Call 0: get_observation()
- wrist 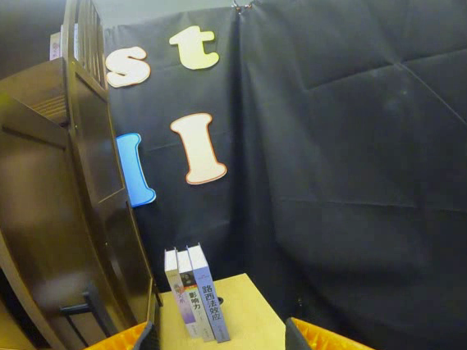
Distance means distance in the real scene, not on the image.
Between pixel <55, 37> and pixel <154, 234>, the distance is 33.1 in.
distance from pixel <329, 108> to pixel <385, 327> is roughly 26.3 in
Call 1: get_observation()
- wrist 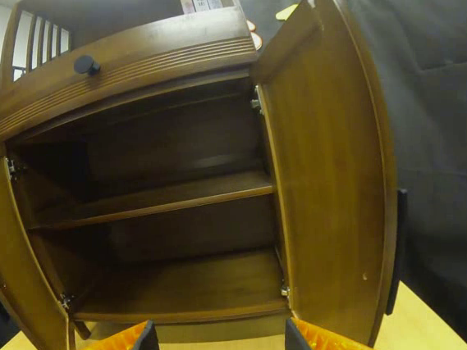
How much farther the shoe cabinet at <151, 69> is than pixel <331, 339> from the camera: 10.6 in.
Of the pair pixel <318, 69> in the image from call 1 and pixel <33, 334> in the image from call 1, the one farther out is pixel <33, 334> in the image from call 1.
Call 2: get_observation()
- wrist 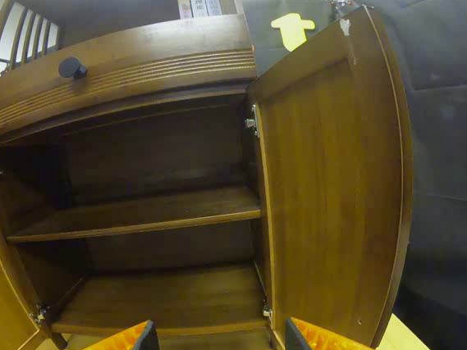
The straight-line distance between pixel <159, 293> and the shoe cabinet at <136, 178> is 13.7 in.
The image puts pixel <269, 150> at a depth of 14.3 in.
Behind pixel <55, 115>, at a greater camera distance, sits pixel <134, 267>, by 14.7 in.
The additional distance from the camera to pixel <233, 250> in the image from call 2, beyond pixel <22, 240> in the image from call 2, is 13.2 in.
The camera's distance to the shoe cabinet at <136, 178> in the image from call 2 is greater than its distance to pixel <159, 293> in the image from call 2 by 4.1 in.
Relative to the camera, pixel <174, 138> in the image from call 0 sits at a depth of 38.0 in.
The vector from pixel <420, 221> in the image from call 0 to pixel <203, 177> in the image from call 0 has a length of 29.4 in.
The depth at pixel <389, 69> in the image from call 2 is 4.8 in.
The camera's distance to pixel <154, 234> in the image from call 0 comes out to 36.5 in.
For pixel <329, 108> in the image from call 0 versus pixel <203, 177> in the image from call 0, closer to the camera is pixel <329, 108> in the image from call 0.
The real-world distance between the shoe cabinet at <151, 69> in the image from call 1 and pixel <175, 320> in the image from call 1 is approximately 20.8 in.
